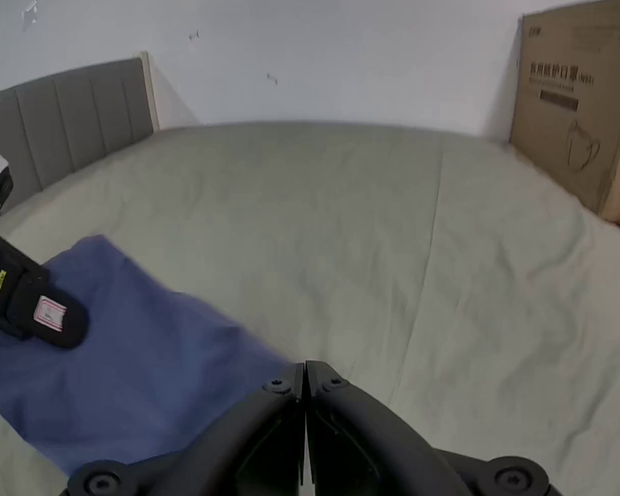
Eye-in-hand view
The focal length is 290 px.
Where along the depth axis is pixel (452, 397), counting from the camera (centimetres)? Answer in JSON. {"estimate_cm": 18.4}
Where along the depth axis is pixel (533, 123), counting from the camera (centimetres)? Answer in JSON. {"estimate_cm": 68.8}
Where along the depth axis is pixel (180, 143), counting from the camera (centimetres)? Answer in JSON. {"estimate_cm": 83.9}
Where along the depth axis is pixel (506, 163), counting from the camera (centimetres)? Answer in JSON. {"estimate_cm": 64.2}
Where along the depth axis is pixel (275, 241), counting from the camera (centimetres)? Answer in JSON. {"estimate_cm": 35.8}
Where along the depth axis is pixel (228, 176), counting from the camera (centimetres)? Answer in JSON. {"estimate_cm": 54.9}
